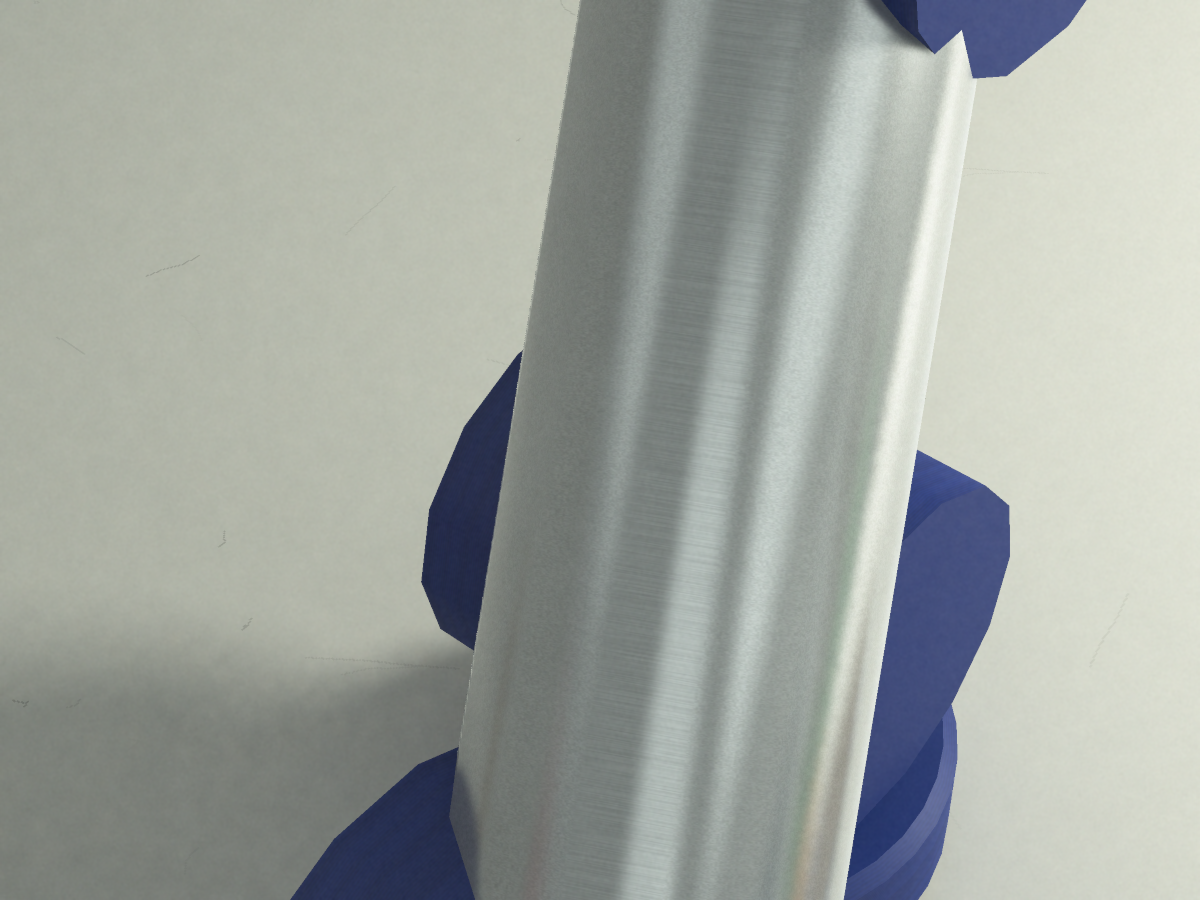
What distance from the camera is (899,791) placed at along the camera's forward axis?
1.822 feet

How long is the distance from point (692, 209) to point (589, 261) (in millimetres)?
21

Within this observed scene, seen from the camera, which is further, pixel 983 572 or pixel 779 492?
pixel 983 572

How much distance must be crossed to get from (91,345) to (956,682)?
13.17 inches

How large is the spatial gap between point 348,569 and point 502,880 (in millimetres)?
292

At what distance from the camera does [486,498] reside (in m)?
0.512

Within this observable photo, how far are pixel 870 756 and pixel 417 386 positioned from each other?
0.826 feet

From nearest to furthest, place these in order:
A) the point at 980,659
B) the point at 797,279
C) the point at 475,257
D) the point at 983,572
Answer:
the point at 797,279, the point at 983,572, the point at 980,659, the point at 475,257

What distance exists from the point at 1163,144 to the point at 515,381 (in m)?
0.380

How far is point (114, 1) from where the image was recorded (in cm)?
88.9

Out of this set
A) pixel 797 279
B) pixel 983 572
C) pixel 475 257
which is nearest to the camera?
pixel 797 279

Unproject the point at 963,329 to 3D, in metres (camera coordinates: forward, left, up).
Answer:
(0.735, -0.122, 0.040)

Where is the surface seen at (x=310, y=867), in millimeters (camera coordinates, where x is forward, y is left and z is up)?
(584, 77, -111)

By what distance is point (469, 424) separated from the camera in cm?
51.6

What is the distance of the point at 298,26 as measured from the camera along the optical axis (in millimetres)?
873

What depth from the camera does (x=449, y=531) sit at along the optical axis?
0.519 m

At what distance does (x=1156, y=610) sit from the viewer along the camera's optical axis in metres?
0.644

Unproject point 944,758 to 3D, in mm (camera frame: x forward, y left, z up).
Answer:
(564, -88, -79)

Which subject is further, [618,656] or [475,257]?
[475,257]

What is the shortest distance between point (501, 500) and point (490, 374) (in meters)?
0.330

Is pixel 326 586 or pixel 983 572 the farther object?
pixel 326 586

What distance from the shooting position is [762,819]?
1.224 ft

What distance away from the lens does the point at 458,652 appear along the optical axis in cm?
63.7
